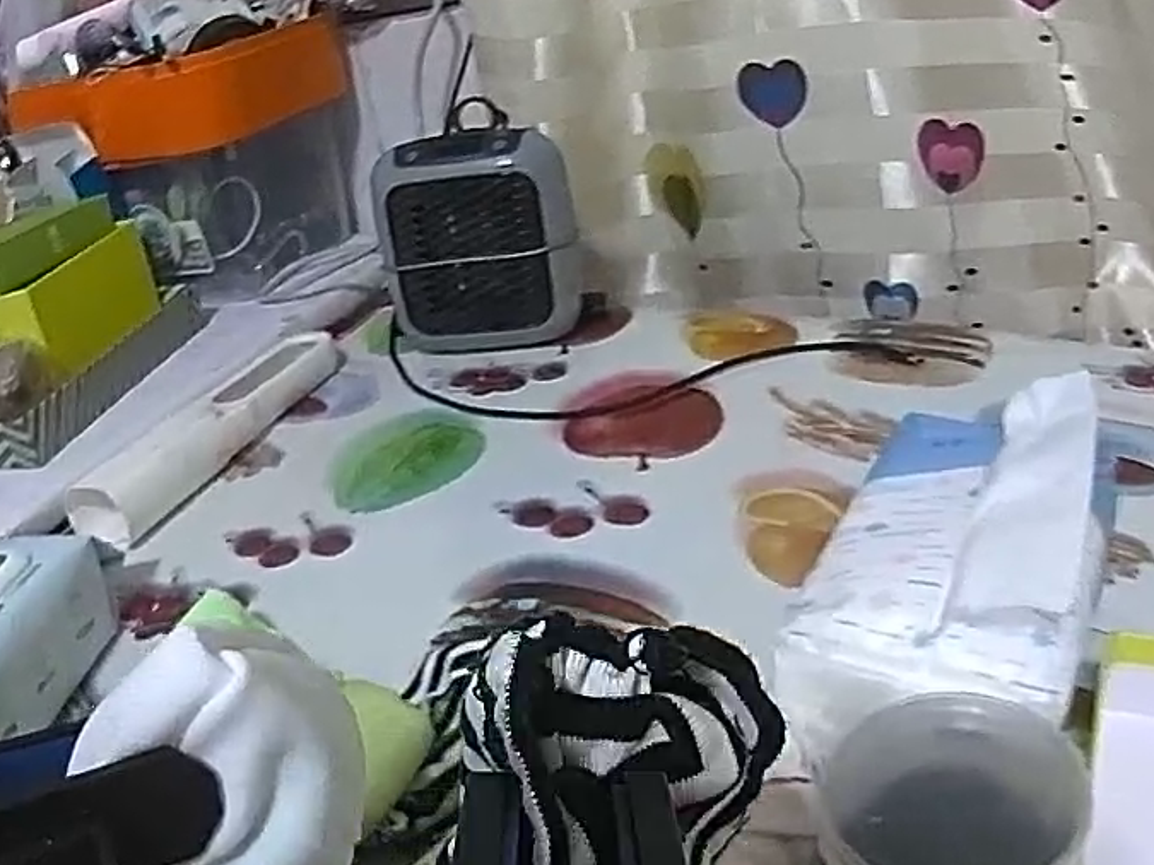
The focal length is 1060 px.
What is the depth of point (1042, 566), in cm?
25.9
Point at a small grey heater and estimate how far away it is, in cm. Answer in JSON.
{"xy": [477, 224], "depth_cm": 59.4}
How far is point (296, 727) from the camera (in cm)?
17.0
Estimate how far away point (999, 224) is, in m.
0.63
